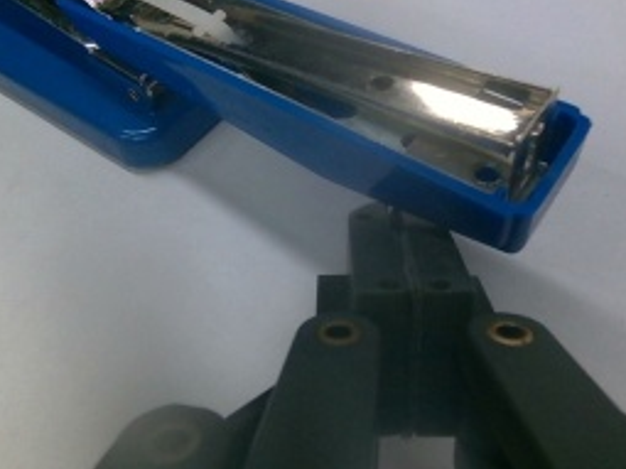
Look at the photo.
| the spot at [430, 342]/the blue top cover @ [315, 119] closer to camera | The spot at [430, 342] |
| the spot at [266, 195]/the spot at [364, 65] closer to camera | The spot at [364, 65] |
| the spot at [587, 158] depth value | 12.6 cm |
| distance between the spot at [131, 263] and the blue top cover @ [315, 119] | 5.7 cm |
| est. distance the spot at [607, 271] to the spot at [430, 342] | 6.1 cm |
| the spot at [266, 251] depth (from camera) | 12.1 cm |
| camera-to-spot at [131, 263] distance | 12.2 cm |
